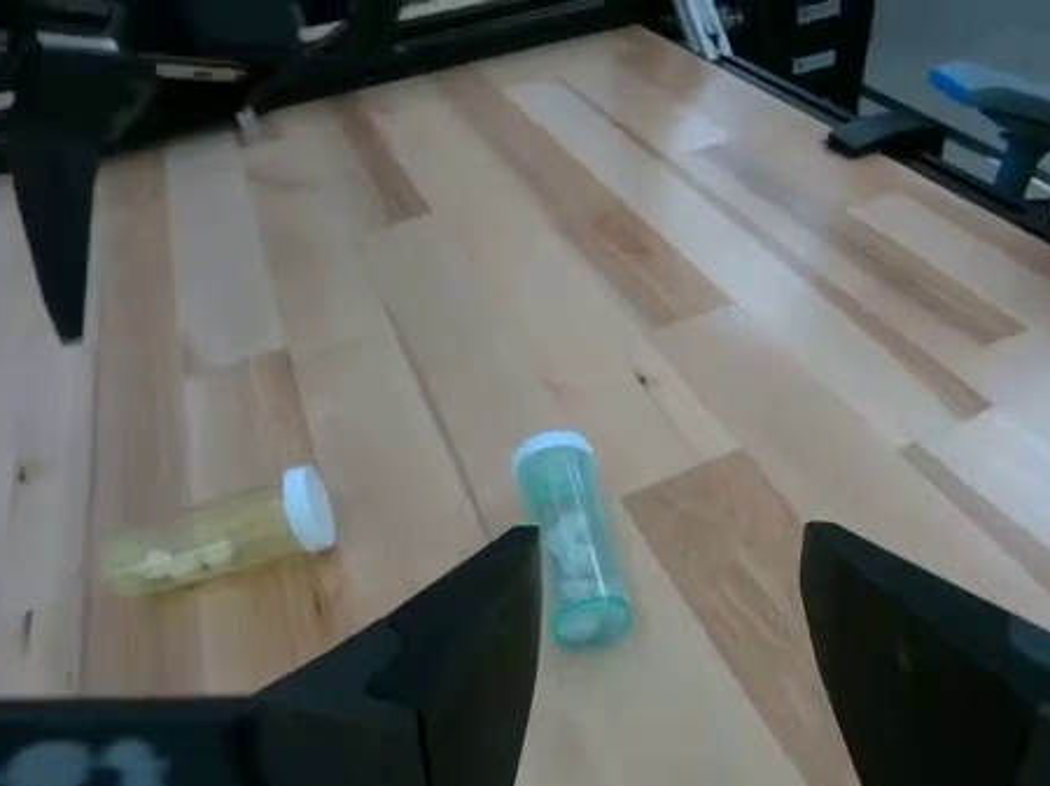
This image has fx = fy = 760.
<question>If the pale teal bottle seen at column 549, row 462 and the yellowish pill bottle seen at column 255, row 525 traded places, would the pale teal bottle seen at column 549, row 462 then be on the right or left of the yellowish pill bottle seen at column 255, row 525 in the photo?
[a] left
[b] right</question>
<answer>a</answer>
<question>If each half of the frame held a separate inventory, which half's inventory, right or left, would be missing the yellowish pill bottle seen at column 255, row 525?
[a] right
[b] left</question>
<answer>a</answer>
